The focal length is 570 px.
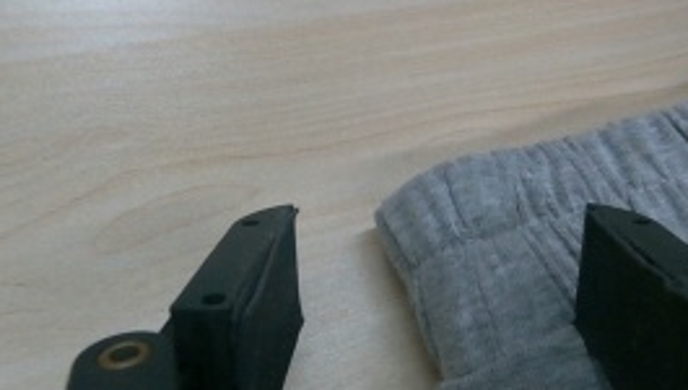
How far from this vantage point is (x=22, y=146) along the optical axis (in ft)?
0.434

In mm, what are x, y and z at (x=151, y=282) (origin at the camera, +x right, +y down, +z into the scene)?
(-40, 19, 124)

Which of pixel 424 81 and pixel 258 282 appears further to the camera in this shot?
pixel 424 81

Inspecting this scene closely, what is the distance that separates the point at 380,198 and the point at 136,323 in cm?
6.2

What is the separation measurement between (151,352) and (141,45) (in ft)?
0.339

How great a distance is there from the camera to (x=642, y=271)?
76 mm

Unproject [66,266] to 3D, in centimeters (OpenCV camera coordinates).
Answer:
(-5.7, 1.5, 12.2)

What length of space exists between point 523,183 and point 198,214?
0.248 ft

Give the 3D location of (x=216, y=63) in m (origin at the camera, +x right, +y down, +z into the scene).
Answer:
(-0.033, -0.034, 0.151)

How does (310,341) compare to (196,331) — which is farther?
(310,341)

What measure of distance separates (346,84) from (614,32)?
0.325 ft

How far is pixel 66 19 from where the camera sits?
0.149 meters

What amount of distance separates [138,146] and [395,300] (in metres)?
0.070

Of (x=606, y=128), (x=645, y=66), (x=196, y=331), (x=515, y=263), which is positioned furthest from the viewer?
(x=645, y=66)

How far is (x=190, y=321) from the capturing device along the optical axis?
0.229 feet

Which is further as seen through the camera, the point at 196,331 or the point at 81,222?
the point at 81,222

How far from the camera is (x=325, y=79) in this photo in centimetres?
15.5

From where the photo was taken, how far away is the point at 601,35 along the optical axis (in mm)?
183

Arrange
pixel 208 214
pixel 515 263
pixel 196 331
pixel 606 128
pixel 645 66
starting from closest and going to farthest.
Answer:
pixel 196 331 < pixel 515 263 < pixel 208 214 < pixel 606 128 < pixel 645 66

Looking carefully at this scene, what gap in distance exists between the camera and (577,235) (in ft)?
0.398

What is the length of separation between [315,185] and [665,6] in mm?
152

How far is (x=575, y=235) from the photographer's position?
12.1 centimetres

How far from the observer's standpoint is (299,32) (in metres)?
0.160
